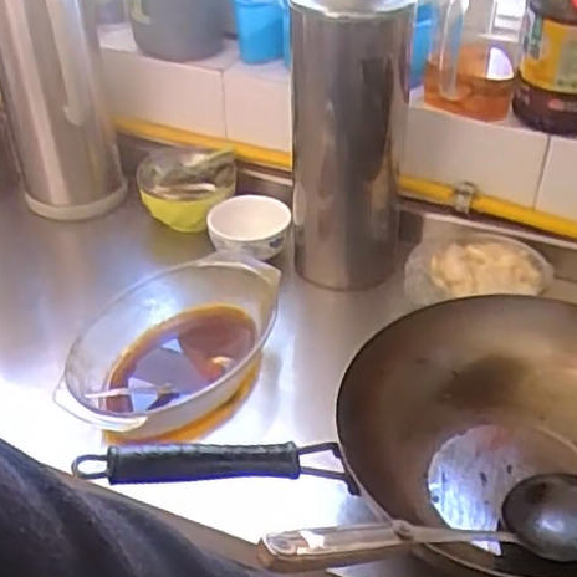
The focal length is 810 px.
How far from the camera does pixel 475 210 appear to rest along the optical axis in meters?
0.98

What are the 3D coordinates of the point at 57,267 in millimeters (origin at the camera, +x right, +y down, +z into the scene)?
(-300, -25, 1069)

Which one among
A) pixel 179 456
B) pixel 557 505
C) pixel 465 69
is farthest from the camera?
pixel 465 69

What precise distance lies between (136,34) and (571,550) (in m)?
0.77

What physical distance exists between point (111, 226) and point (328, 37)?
1.289ft

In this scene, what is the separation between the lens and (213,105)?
3.395 ft

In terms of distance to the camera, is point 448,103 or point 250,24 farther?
point 250,24

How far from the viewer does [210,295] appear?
901 millimetres

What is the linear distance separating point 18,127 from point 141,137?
0.17 metres

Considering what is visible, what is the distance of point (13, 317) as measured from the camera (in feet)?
3.57

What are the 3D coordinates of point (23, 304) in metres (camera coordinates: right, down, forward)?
(-0.350, 0.023, 1.083)

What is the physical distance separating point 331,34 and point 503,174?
0.30m

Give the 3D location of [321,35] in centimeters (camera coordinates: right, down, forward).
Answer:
(3.3, -24.7, 82.7)

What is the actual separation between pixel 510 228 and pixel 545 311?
0.23 m

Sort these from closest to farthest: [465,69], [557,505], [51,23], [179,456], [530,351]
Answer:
[179,456] → [557,505] → [530,351] → [51,23] → [465,69]

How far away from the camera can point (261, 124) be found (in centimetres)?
101.0

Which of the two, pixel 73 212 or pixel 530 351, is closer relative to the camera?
pixel 530 351

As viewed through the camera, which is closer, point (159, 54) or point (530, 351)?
point (530, 351)

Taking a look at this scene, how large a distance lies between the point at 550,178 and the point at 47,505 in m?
0.83

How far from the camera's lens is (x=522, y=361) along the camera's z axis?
763mm

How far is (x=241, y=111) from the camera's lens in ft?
3.33

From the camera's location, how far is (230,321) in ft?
3.07

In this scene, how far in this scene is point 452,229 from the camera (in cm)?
100.0
